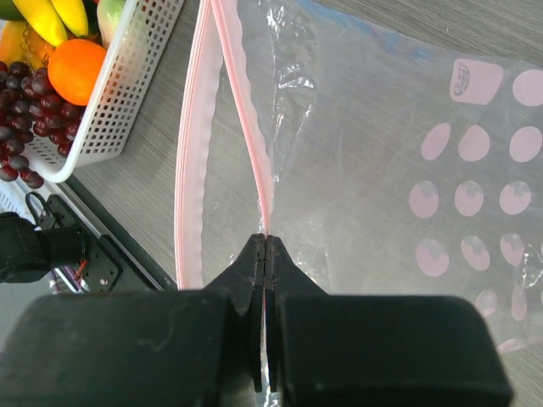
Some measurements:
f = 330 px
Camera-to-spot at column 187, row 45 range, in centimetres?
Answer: 44.7
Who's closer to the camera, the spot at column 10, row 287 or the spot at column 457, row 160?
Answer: spot at column 457, row 160
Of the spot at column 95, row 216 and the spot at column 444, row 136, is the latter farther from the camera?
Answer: No.
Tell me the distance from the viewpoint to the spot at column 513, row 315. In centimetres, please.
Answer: 30.8
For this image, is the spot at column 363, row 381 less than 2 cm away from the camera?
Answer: No.
